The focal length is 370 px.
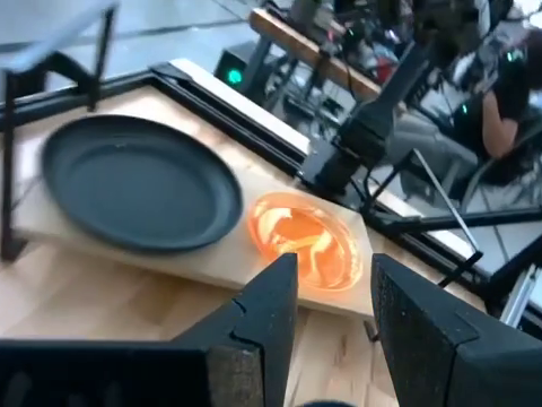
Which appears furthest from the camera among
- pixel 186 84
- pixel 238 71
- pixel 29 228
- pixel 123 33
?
pixel 123 33

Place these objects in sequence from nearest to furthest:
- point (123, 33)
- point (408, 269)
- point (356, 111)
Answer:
point (408, 269) → point (356, 111) → point (123, 33)

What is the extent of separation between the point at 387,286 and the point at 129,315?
0.310 meters

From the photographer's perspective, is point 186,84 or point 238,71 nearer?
point 186,84

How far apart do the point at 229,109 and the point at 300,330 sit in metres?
0.445

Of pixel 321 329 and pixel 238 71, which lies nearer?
pixel 321 329

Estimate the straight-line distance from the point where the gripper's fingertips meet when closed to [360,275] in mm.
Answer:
359

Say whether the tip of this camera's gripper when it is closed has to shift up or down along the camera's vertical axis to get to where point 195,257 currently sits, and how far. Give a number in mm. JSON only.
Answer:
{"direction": "down", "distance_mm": 32}

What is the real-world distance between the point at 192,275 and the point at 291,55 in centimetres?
140.1

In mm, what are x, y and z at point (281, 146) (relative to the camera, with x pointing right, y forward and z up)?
(21, 679, 105)

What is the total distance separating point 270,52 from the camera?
1785mm

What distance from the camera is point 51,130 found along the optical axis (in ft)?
1.551

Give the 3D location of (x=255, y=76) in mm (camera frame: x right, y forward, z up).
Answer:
(-73, 1873, 644)

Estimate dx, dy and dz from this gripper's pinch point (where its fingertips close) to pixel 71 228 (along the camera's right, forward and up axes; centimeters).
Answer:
(-19.1, 22.3, -0.2)

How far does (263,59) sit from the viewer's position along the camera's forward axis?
1.807m

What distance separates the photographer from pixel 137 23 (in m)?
3.093

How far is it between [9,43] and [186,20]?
6.164 feet

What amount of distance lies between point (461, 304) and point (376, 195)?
57.6cm

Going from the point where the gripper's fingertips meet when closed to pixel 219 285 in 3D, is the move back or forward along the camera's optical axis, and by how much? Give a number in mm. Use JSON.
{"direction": "forward", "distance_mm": 260}

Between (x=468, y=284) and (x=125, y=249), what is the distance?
0.583 metres

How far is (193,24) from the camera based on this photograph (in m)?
3.664

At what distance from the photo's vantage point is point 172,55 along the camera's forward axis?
9.686ft

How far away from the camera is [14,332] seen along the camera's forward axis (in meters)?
0.294

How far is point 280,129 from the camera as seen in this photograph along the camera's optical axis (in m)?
0.760

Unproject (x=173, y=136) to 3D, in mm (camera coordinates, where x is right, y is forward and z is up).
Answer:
(-112, 437, 78)

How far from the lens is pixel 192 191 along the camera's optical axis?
0.406m

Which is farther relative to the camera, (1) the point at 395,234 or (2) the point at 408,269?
(1) the point at 395,234
